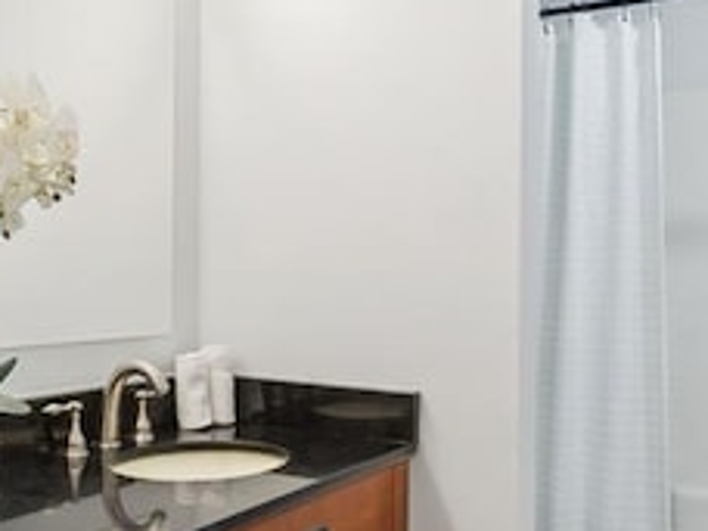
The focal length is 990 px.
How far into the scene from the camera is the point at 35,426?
1.87 metres

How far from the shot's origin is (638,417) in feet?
9.62

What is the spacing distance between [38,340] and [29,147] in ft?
2.01

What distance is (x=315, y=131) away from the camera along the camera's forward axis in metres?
2.29

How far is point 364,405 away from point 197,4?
1.06 meters

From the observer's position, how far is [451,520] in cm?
214

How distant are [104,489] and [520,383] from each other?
2.97 ft

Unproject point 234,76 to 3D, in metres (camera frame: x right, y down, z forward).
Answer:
(-0.30, -0.46, 2.39)

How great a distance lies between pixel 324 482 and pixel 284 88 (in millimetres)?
1010

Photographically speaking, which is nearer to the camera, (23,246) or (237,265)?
(23,246)

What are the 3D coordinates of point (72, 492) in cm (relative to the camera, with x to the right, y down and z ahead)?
(-46, 37, 156)

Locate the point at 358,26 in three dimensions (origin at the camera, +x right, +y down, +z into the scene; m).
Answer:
(0.00, -0.53, 2.24)

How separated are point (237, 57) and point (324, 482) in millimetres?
1136

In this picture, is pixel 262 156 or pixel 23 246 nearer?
pixel 23 246

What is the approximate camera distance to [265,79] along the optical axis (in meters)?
2.35

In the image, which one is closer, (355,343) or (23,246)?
(23,246)

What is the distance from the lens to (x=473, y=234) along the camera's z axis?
2123 millimetres

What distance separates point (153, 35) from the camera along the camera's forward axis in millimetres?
2267

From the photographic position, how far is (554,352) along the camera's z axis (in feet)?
10.0

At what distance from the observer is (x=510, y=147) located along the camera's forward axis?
2092mm

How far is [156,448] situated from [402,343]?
0.59 meters
